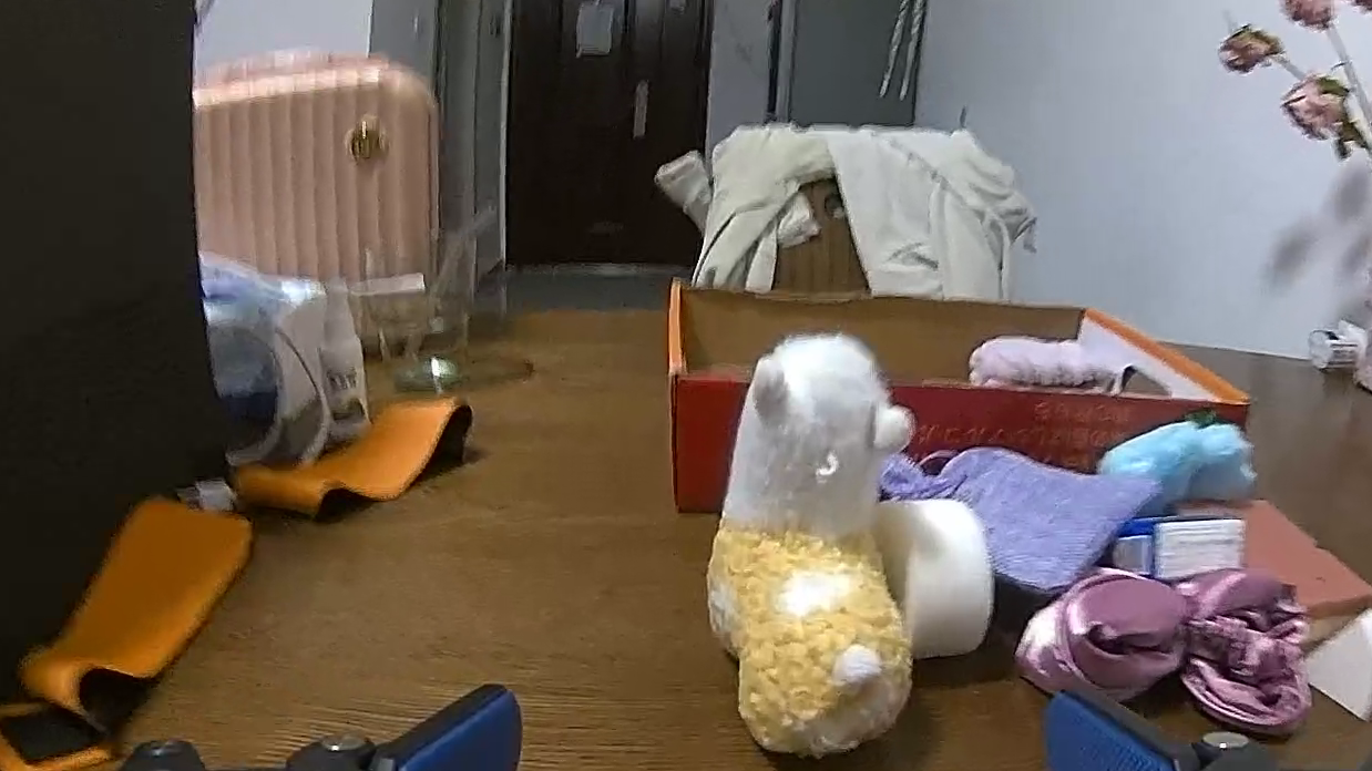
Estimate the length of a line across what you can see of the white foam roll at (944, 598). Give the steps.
Real size ~ 5.7 cm
Edges: (924, 501), (957, 655)
Size in pixels = sqrt((957 - 924)**2 + (655 - 501)**2) = 157 px
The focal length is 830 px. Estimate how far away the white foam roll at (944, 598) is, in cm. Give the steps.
Distance from the camera = focal length * real size / size in pixels = 830 * 5.7 / 157 = 30.1 cm
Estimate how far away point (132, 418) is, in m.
0.304
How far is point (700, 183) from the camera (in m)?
1.294
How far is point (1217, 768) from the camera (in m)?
0.087
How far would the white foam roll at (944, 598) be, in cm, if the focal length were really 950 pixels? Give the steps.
Distance from the camera = focal length * real size / size in pixels = 950 * 5.7 / 157 = 34.5 cm
